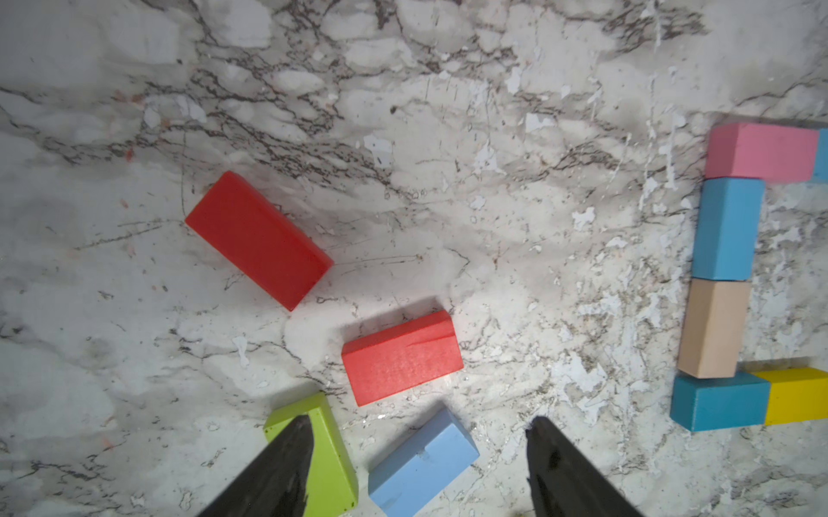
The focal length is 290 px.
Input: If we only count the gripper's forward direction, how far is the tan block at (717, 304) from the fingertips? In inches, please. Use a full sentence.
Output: Ignoring sideways offset, the tan block at (717, 304) is ahead of the fingertips along the gripper's axis by 3 in.
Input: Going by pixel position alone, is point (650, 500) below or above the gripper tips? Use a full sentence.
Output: Point (650, 500) appears below the gripper tips in the photo.
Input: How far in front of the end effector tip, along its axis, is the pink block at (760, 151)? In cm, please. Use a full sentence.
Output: The along-axis distance from the fingertips to the pink block at (760, 151) works out to 12 cm.
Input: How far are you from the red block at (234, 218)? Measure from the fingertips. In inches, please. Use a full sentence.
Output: Right now, the red block at (234, 218) is 5 in from the gripper tips.
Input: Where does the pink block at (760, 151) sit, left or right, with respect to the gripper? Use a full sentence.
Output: The side of the gripper that the pink block at (760, 151) is on is the right.
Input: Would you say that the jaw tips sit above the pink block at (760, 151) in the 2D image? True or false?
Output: False.
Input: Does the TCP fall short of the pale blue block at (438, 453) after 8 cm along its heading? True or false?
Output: false
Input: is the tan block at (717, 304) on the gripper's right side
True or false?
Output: true
